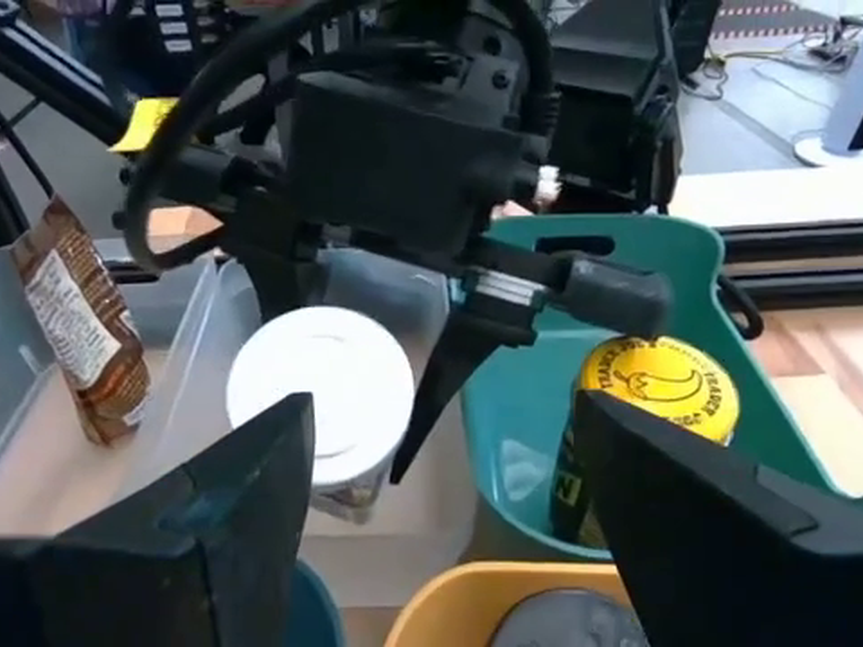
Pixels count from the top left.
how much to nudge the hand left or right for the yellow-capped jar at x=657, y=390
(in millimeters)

For the yellow-capped jar at x=657, y=390: 74 mm to the right.

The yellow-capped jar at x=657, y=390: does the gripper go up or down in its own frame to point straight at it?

In the tool frame, the vertical direction toward the yellow-capped jar at x=657, y=390 is down.

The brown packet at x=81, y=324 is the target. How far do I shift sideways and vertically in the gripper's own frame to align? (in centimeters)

The in-plane displacement from the gripper axis to the brown packet at x=81, y=324 amounts to 15.7 cm to the left and 4.4 cm down.

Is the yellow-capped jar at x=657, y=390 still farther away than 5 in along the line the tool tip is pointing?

No

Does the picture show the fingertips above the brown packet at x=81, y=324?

No.

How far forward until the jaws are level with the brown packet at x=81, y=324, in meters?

The brown packet at x=81, y=324: 0.169 m.

